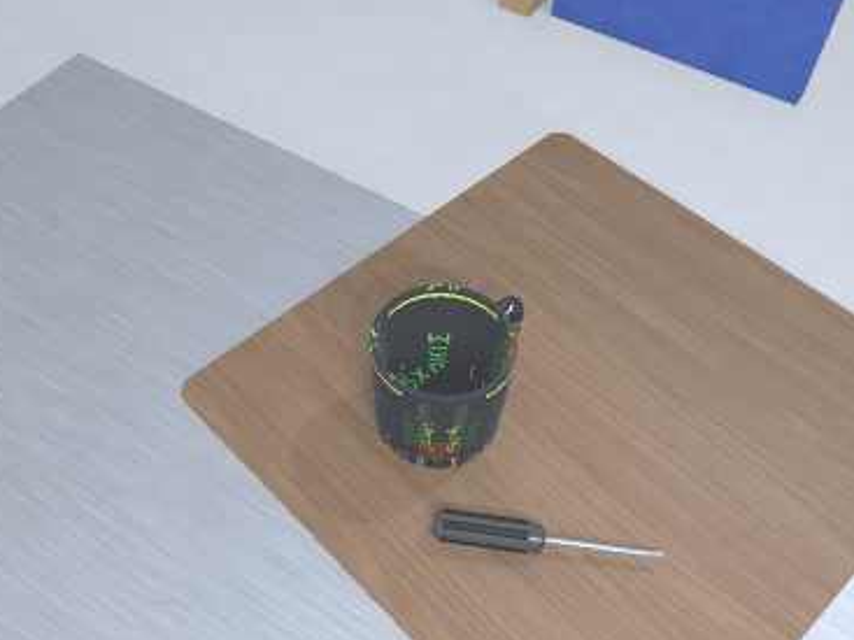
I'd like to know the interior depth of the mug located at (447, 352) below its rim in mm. 79 mm
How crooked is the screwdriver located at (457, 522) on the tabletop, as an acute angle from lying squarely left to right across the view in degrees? 7°
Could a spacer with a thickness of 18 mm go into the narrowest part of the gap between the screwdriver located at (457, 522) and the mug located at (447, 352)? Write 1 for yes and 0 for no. 1
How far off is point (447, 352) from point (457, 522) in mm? 128 mm
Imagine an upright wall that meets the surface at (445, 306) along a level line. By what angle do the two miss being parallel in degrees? 1°
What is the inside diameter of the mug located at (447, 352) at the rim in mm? 82 mm
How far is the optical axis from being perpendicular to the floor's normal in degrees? 51°
